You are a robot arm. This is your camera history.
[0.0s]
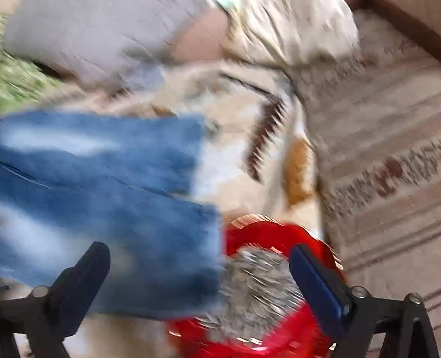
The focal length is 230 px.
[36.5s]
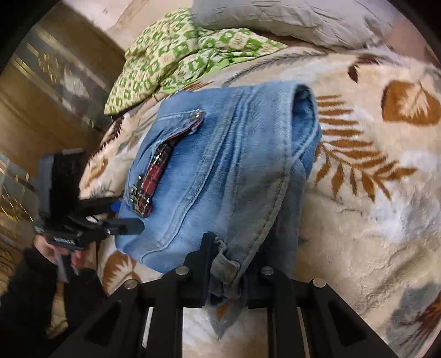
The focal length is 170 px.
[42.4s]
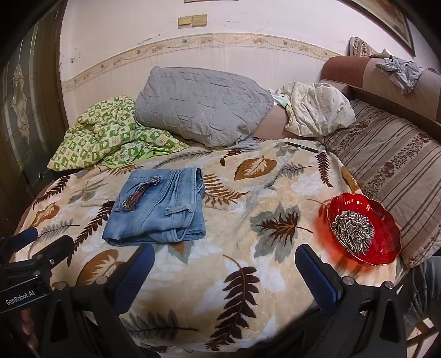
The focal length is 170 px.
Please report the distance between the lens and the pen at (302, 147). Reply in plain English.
64.1 cm or so.
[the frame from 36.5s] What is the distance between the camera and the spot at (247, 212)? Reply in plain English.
Close to 9.4 cm.
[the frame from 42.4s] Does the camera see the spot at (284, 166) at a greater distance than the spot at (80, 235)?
yes
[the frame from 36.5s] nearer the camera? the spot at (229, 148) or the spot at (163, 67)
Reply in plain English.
The spot at (229, 148) is nearer.
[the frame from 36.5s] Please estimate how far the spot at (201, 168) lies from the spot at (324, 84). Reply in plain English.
Best guess: 21.3 cm.
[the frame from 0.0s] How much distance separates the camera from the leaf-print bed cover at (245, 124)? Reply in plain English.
About 41.2 cm from the camera.
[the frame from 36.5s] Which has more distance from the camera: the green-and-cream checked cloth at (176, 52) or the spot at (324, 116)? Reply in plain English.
The green-and-cream checked cloth at (176, 52) is the more distant one.
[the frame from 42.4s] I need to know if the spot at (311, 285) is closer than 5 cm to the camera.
no
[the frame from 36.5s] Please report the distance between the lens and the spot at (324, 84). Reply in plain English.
16.9 cm, roughly.
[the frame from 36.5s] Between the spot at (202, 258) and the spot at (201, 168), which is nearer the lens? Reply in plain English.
It looks like the spot at (202, 258) is nearer.
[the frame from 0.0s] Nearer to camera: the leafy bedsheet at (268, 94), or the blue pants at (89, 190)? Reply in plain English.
The blue pants, I think.
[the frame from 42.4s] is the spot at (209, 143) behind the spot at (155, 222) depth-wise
yes
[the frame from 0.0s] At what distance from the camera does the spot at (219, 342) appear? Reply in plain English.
19.9 cm, roughly.
